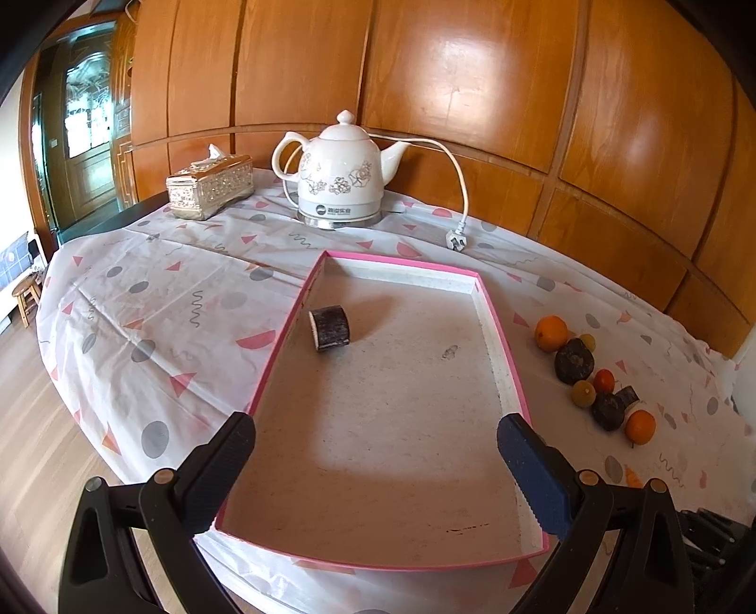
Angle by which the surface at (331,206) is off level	86°
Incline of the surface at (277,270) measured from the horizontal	0°
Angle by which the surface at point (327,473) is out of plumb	89°
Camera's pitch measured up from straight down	52°
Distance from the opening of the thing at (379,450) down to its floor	2.2 cm
